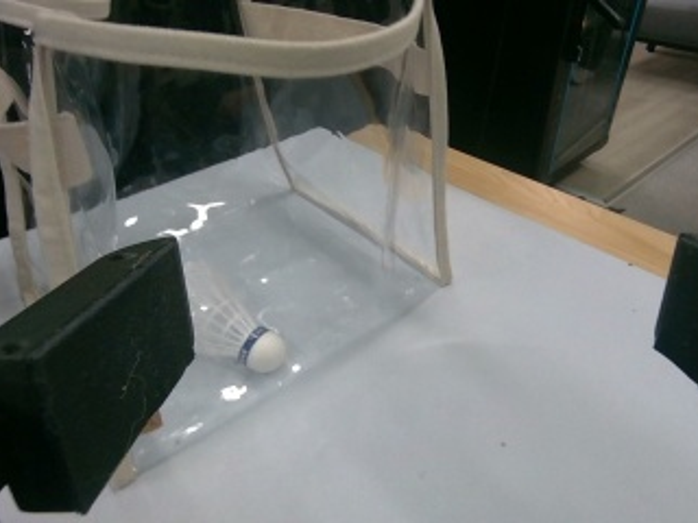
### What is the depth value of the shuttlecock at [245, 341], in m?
0.327 m

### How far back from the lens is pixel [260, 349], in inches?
12.6 in

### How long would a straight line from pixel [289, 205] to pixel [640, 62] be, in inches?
142.6 in

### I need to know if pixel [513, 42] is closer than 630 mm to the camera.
No

